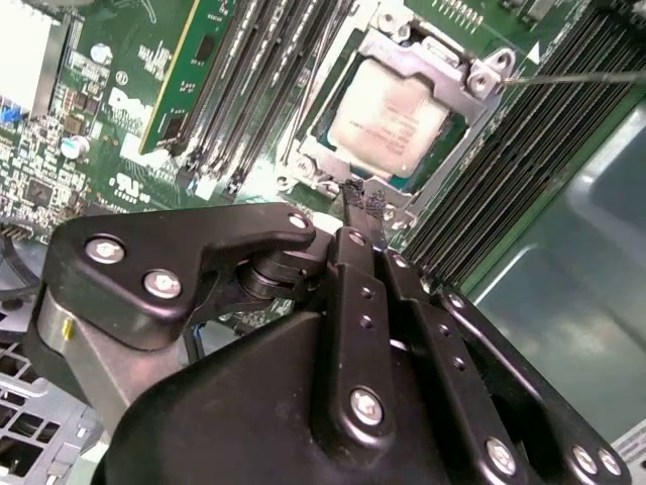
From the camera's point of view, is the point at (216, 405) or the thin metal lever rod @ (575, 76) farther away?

The thin metal lever rod @ (575, 76)

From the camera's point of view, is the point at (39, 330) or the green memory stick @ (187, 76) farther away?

The green memory stick @ (187, 76)

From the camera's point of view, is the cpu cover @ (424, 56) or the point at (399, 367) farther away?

The cpu cover @ (424, 56)

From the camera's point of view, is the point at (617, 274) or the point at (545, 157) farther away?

The point at (545, 157)

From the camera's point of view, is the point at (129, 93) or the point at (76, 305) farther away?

The point at (129, 93)

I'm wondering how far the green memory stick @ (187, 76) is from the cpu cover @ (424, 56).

3.7 inches

